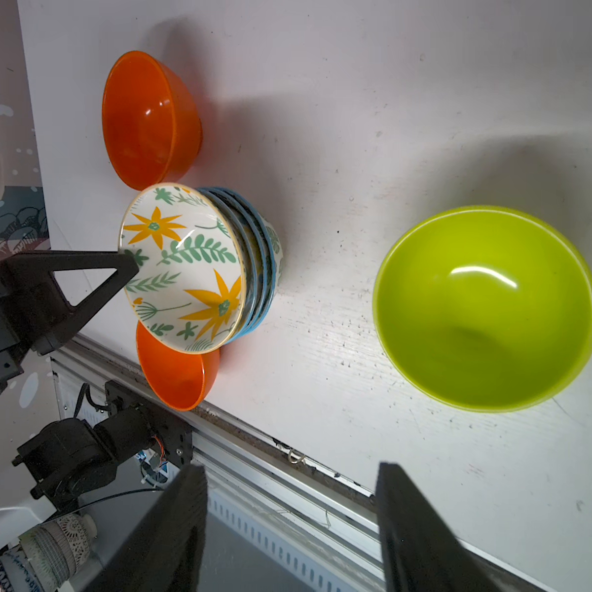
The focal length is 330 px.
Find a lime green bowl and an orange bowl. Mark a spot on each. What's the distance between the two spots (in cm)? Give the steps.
Lime green bowl: pixel (487, 305), depth ~ 22.2 cm
Orange bowl: pixel (152, 126), depth ~ 34.4 cm
Gap in the image plane ~ 32.2 cm
Depth gap = 34.4 - 22.2 = 12.2 cm
Distance = sqrt(gap in the image plane**2 + depth gap**2) = sqrt(32.2**2 + 12.2**2) = 34.4 cm
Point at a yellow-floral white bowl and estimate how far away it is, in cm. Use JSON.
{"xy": [185, 292], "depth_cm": 28.9}
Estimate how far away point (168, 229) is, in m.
0.277
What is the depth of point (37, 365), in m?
0.644
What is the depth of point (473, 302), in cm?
22.6
